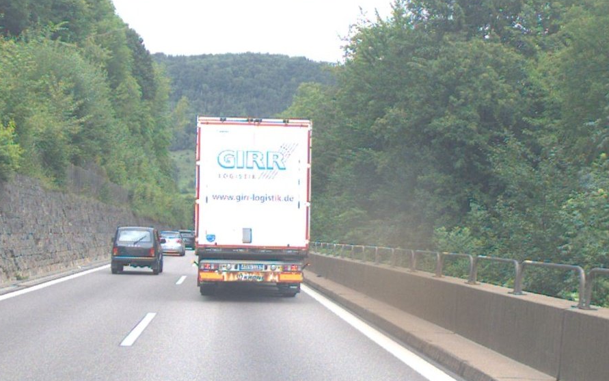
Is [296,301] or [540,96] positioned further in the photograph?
[540,96]

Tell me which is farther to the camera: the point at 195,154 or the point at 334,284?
the point at 334,284

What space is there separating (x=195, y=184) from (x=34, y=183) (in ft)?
52.6

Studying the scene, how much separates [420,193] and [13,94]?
19.7 m

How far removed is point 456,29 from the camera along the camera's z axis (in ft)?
181

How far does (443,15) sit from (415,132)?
575 centimetres

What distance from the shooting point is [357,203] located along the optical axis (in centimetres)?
7724

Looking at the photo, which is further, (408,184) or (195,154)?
(408,184)

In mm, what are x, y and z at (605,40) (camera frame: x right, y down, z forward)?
(8551, -4051, 31799)

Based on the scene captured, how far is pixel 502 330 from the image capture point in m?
13.8

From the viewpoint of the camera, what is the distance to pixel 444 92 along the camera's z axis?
2030 inches

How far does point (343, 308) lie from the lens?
22.7 meters

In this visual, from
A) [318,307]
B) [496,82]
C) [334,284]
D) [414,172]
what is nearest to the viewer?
[318,307]

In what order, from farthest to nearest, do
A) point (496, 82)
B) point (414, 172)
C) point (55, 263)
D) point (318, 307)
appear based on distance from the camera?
point (414, 172) → point (496, 82) → point (55, 263) → point (318, 307)

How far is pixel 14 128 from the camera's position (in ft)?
105

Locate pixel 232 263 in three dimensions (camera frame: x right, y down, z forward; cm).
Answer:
(-157, 152, 2401)

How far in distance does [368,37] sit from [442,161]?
27.2 m

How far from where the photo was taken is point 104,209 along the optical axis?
58.9 meters

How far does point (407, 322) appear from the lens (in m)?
17.4

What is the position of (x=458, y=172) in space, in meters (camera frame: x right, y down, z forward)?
(6.90, -0.76, 49.71)

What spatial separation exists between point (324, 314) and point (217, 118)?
5.29 meters

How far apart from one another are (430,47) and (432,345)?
39056 millimetres

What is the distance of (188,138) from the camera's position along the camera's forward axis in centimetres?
2350
